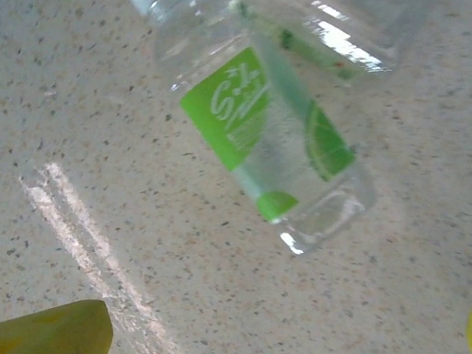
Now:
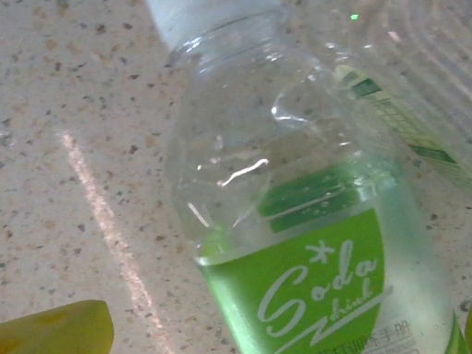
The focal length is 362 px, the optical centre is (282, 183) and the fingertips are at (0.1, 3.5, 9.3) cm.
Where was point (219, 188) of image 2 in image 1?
[180, 59]
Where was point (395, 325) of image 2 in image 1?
[277, 98]
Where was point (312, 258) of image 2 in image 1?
[229, 76]
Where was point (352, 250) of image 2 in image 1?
[246, 67]
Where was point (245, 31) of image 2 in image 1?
out of view
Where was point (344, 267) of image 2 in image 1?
[245, 75]
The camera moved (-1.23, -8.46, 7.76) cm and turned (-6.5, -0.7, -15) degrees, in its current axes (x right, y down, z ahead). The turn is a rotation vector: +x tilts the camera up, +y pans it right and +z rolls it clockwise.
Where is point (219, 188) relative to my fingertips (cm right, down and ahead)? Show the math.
Same point in image 1: (180, 59)
Lens distortion: small
Corrected for the turn = (180, 59) rotated by (6.5, 0.7, 15) degrees = (222, -11)
Disparity in y = -11 - 188 = -199 px
Pixels from centre = -11 - 183 = -194 px
Depth = (focal length * move down - pixels from centre * move ahead) / disparity = (362 * (-8.46) - (-194) * 7.76) / (-199) = (-3062.52 - (-1505.44)) / (-199) = -1557.08 / (-199) = 7.8 cm
Right of the camera = (x - centre x) * depth / focal length = (219 - 282) * 7.8 / 362 = -1.4 cm
Down from the camera = (y - centre y) * depth / focal length = (188 - 183) * 7.8 / 362 = 0.1 cm
Offset = (right, down, depth) - fingertips = (-1.4, 0.1, 7.8) - (0.1, 3.5, 9.3) = (-1.5, -3.4, -1.5) cm
Is that point where the fingertips would close? no
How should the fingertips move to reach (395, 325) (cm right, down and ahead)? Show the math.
Same point in image 1: (277, 98)
Lens distortion: small
Corrected for the turn = (277, 98) rotated by (6.5, 0.7, 15) degrees = (310, 56)
Disparity in y = 56 - 325 = -269 px
Pixels from centre = 56 - 183 = -127 px
Depth = (focal length * move down - pixels from centre * move ahead) / disparity = (362 * (-8.46) - (-127) * 7.76) / (-269) = (-3062.52 - (-985.52)) / (-269) = -2077 / (-269) = 7.7 cm
Right of the camera = (x - centre x) * depth / focal length = (395 - 282) * 7.7 / 362 = 2.4 cm
Down from the camera = (y - centre y) * depth / focal length = (325 - 183) * 7.7 / 362 = 3.0 cm
Offset = (right, down, depth) - fingertips = (2.4, 3.0, 7.7) - (0.1, 3.5, 9.3) = (2.3, -0.5, -1.6) cm
Is that point where the fingertips would close? maybe
